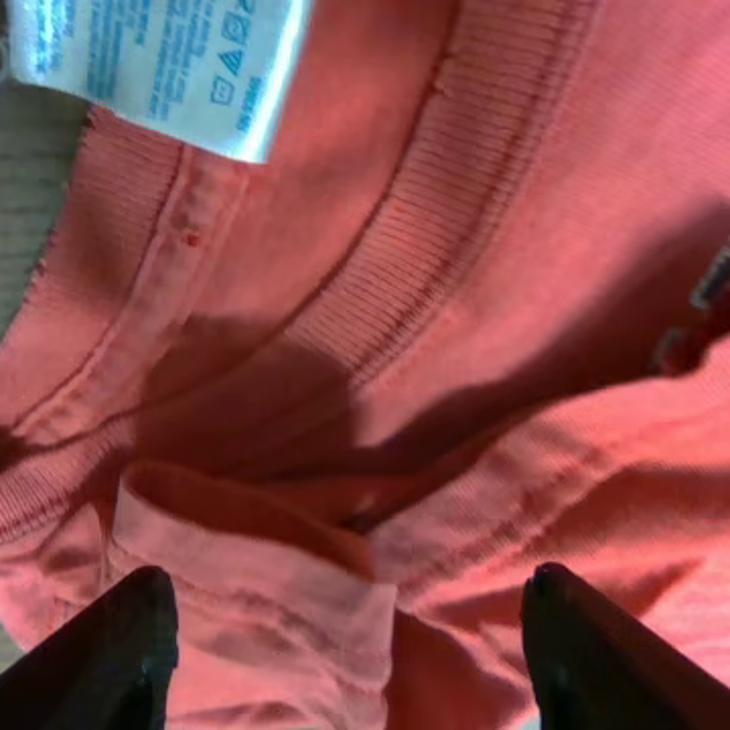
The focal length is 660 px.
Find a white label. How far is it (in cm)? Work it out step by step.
Position in the image: (181, 61)
Edge pixels: (25, 81), (288, 81)
Apparent size = 288 - 25 = 263 px
True size ≈ 3.5 cm
Distance from the camera = focal length × true size / apparent size = 660 × 3.5 / 263 = 8.8 cm
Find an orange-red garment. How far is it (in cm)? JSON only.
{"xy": [321, 402], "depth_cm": 12.5}
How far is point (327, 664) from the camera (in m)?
0.135
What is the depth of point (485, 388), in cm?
12.5
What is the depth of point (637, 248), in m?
0.110
